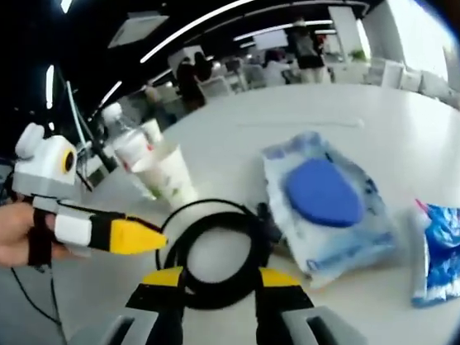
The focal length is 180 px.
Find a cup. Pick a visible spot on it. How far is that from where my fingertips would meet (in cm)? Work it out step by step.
Where the fingertips would meet: pixel (232, 265), depth ≈ 12.8 cm
Cup: pixel (163, 169), depth ≈ 19.7 cm
Forward = object depth - fingertip depth = 19.7 - 12.8 = 6.9 cm
Right of the fingertips ≈ -7.6 cm
Down from the fingertips ≈ -8.4 cm
Straight-line distance = √(forward² + right² + down²) = √(6.9² + (-7.6)² + (-8.4)²) = 13.3 cm
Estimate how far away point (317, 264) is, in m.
0.10
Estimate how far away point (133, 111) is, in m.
3.83
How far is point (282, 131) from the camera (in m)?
0.32
